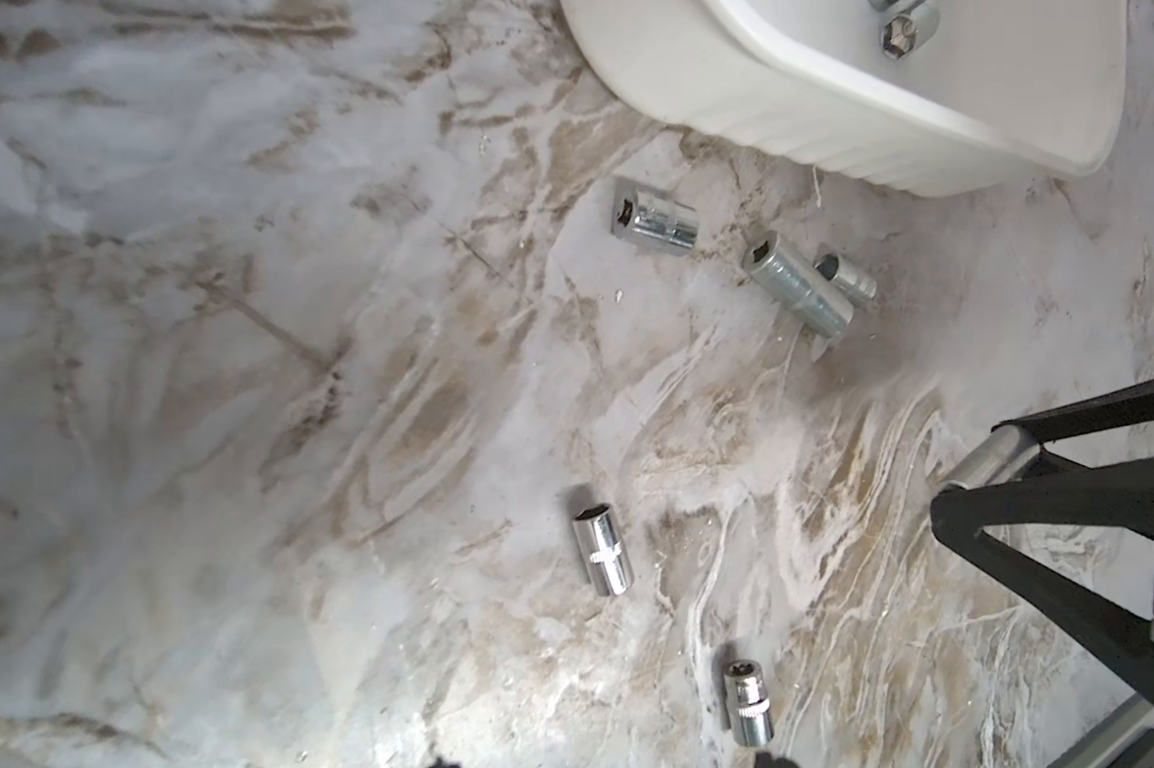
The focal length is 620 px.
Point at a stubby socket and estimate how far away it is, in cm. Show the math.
Location: (656, 221)
Edges: (612, 205), (697, 233)
Apparent size = sqrt((697 - 612)**2 + (233 - 205)**2) = 89 px
Real size ~ 2.9 cm
Depth = focal length * real size / apparent size = 620 * 2.9 / 89 = 20.2 cm
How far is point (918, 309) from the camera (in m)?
0.288
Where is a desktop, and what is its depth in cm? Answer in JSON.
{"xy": [127, 349], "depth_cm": 13.5}
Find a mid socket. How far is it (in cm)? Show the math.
Location: (601, 552)
Edges: (589, 508), (617, 595)
Apparent size = sqrt((617 - 589)**2 + (595 - 508)**2) = 91 px
Real size ~ 2.7 cm
Depth = focal length * real size / apparent size = 620 * 2.7 / 91 = 18.4 cm
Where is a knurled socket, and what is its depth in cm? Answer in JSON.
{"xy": [748, 710], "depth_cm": 21.9}
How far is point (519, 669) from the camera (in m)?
0.186
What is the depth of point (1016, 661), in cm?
34.2
